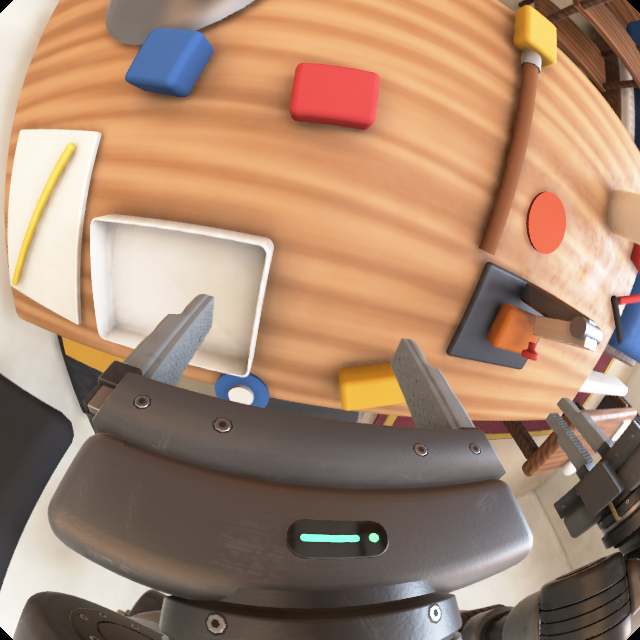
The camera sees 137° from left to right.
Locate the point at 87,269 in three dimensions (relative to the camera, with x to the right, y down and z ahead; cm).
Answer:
(-32.3, -7.0, 26.7)

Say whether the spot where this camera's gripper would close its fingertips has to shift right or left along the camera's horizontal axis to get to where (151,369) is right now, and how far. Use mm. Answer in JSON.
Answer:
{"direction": "left", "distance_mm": 51}

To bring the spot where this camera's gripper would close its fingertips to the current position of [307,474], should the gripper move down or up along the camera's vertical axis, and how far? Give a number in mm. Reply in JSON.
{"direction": "down", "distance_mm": 25}

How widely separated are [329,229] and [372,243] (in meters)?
0.049

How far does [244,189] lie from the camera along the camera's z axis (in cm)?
24.5

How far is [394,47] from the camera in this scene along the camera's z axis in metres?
0.172

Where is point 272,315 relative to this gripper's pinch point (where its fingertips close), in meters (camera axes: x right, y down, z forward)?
(-0.049, -0.013, 0.159)

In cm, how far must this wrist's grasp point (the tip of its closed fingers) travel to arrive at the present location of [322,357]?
19.3

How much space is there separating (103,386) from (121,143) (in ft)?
1.037

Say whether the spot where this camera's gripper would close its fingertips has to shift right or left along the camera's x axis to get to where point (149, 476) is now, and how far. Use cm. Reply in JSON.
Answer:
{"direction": "left", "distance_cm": 2.4}

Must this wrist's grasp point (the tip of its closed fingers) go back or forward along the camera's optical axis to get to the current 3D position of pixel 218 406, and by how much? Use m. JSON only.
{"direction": "back", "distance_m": 0.093}

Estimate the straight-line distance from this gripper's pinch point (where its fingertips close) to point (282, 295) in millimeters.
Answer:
156

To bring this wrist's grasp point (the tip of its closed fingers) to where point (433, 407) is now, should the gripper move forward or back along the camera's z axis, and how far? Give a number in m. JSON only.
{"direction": "back", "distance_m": 0.045}

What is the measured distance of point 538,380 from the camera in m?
0.395

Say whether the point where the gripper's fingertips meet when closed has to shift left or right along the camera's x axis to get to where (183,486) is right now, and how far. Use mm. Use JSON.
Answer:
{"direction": "left", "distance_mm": 18}

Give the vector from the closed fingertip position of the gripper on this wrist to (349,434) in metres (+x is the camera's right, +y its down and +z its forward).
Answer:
(0.014, 0.021, -0.090)

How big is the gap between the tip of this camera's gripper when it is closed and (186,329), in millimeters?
69

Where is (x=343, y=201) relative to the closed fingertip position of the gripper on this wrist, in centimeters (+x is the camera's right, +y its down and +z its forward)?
(3.1, -12.9, 10.4)

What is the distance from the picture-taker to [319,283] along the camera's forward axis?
0.970 feet

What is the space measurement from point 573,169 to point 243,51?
0.464 meters
